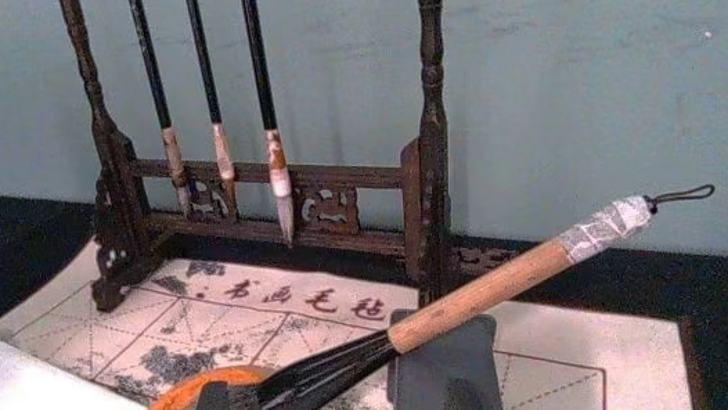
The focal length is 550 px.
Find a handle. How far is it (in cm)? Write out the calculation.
Position in the image: (627, 216)
Endpoints: (392, 344), (648, 204)
Apparent size = √((648 − 392)² + (344 − 204)²) = 292 px
Physical size ≈ 11.6 cm
Depth = focal length × physical size / apparent size = 550 × 11.6 / 292 = 21.8 cm
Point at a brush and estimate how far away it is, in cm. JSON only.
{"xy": [298, 389], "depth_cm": 25.8}
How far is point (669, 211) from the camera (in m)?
0.40
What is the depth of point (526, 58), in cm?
38.8
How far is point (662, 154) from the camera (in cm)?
38.0
